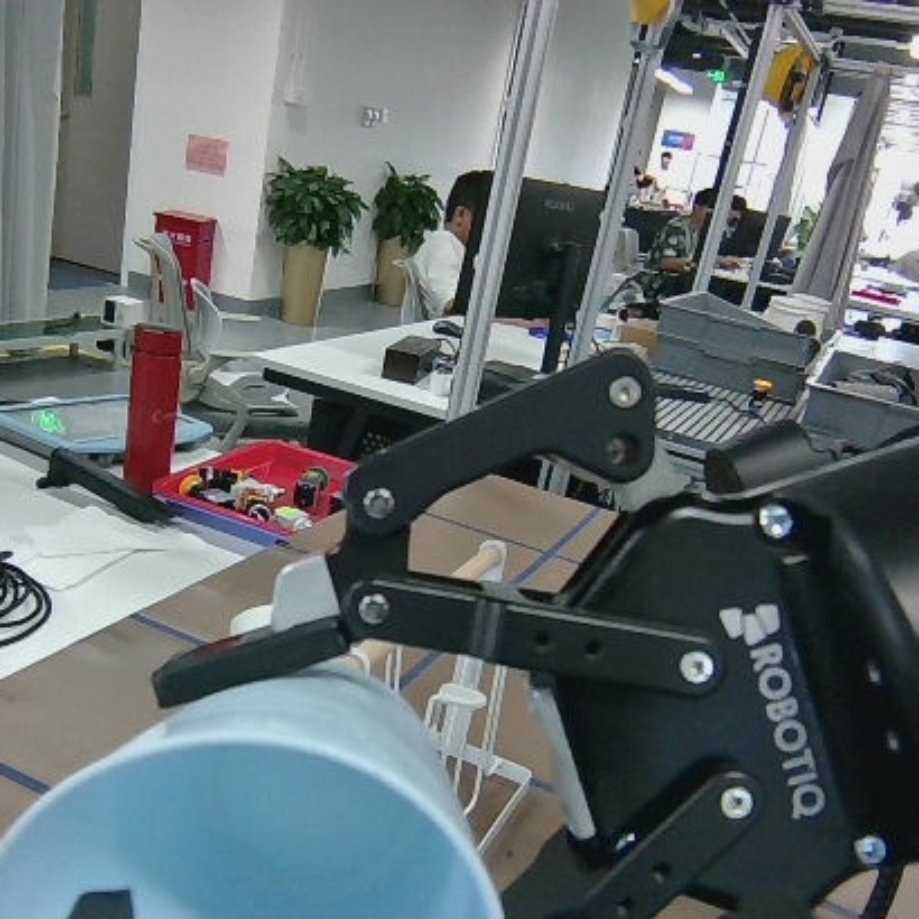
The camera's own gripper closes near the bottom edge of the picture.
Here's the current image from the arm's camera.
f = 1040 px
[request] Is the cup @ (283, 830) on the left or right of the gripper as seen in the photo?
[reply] Easy: left.
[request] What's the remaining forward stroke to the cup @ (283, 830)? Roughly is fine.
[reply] 7cm more.
